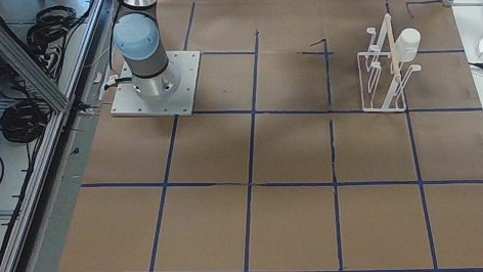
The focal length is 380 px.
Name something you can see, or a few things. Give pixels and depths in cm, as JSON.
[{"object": "white ikea cup", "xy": [407, 44], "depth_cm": 112.0}]
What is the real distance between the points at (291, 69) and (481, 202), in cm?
69.7
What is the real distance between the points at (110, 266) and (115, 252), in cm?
3.6
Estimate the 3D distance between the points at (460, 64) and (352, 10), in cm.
42.8
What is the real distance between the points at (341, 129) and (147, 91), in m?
0.609
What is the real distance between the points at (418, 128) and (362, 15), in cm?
49.3
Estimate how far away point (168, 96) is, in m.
1.193
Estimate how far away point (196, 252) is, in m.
0.976
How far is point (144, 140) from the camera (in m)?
1.136
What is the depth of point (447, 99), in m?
1.194
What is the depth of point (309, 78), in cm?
124.6
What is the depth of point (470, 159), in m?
1.090
